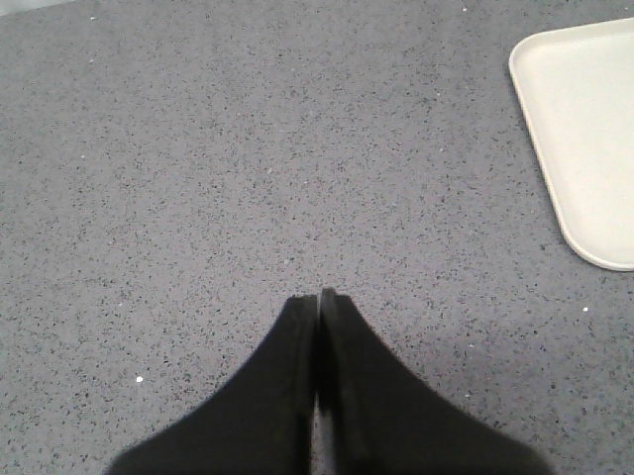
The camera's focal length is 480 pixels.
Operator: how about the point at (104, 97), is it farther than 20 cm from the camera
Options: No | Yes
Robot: Yes
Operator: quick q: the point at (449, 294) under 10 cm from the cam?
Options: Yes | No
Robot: No
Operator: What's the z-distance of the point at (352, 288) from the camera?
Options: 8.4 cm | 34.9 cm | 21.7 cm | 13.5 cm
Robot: 34.9 cm
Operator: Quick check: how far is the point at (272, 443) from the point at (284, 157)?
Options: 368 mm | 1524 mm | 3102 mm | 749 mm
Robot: 368 mm
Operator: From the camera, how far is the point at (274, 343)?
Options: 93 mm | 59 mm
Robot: 93 mm
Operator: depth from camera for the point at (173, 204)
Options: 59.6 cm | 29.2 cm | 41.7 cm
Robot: 41.7 cm
